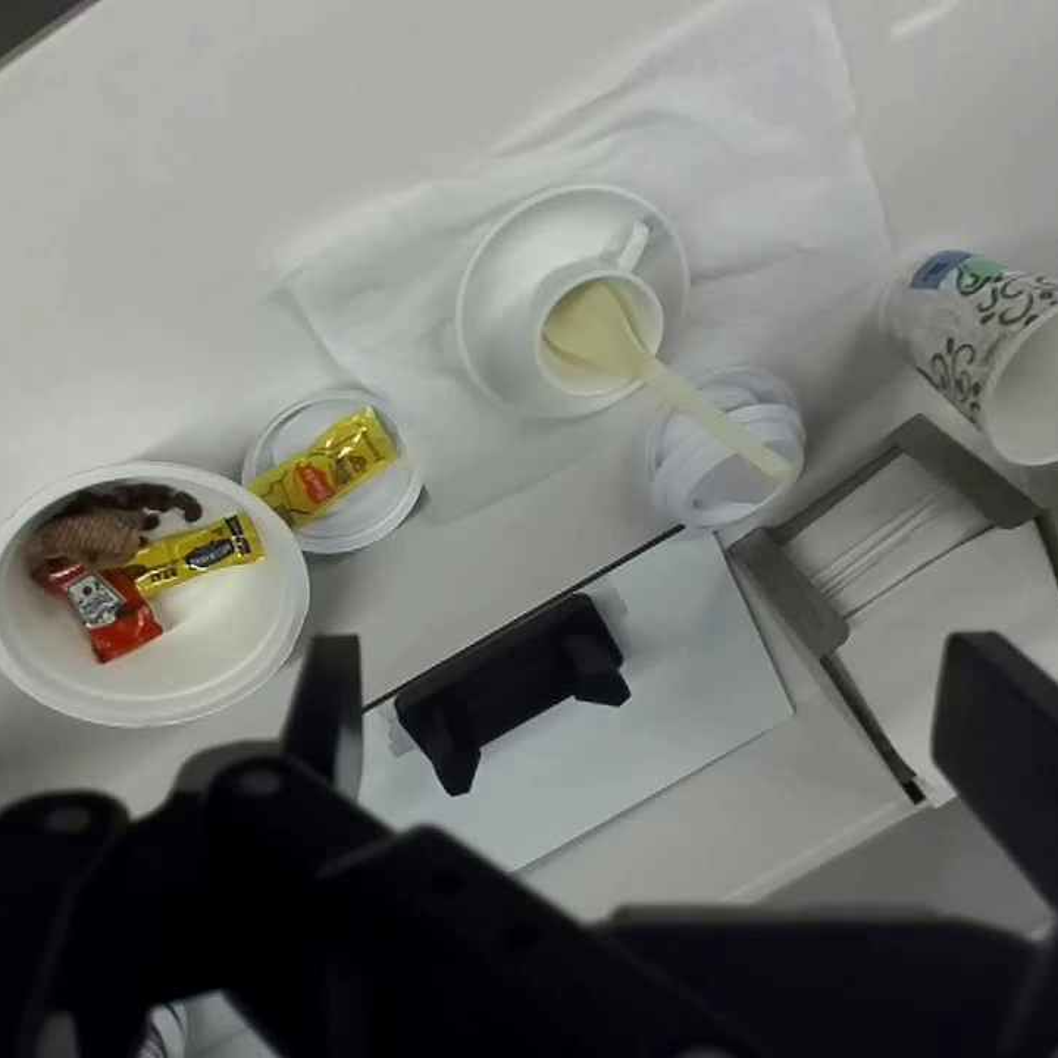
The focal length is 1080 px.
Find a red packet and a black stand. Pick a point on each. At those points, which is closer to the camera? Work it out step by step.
Red packet: pixel (100, 604), depth ~ 53.0 cm
Black stand: pixel (509, 685), depth ~ 63.6 cm
Comparison: 53.0 < 63.6
Closer to the camera: red packet
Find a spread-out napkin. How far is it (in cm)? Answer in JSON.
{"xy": [736, 162], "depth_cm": 51.9}
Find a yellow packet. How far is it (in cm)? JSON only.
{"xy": [200, 554], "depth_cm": 53.8}
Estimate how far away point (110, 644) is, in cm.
54.0
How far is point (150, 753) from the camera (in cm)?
63.4
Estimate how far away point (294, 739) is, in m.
0.127
